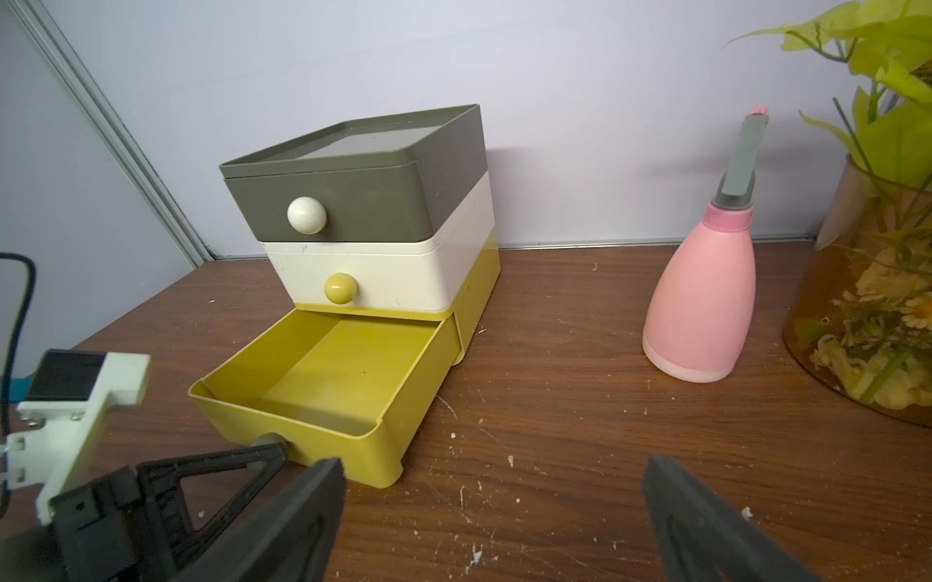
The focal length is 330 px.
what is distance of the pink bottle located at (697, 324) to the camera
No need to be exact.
28 centimetres
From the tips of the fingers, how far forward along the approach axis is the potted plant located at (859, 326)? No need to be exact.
16 centimetres
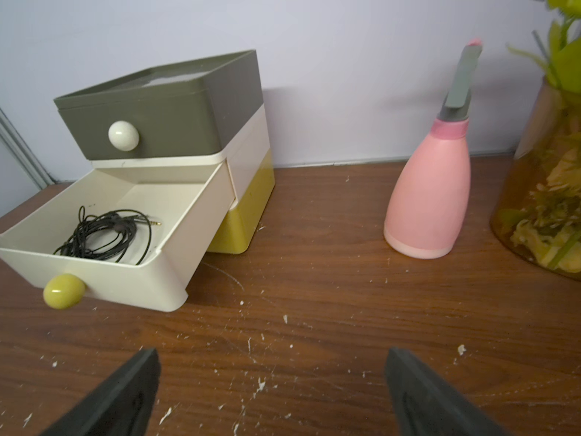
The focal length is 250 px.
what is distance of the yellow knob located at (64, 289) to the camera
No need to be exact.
22 centimetres
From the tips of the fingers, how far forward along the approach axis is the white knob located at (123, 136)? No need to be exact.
22 centimetres
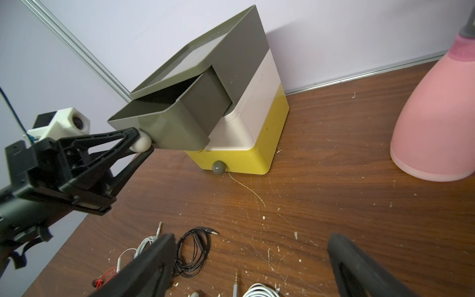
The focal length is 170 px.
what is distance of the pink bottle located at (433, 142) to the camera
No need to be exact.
18 centimetres
